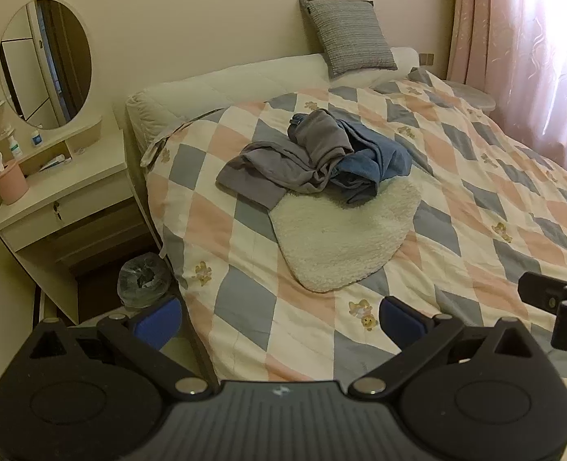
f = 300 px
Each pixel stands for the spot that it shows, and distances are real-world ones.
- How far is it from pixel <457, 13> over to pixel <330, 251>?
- about 196.5 cm
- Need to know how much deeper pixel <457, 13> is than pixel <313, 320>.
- about 81.8 cm
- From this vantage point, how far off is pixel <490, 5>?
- about 117.0 cm
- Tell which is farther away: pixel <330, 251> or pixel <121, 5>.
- pixel <121, 5>
